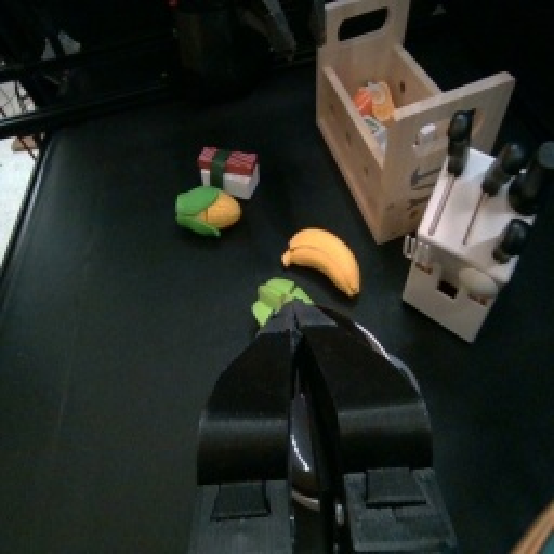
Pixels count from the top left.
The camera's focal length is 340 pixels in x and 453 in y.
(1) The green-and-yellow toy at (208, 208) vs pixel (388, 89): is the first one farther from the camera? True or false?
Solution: false
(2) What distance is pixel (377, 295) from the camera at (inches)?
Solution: The camera is 14.1 inches from pixel (377, 295).
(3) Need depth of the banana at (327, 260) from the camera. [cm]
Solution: Roughly 36.2 centimeters from the viewpoint.
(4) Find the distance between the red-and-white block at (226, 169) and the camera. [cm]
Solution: Somewhere near 43.5 centimeters.
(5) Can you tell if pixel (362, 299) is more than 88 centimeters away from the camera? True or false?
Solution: false
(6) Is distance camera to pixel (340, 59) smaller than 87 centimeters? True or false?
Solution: true
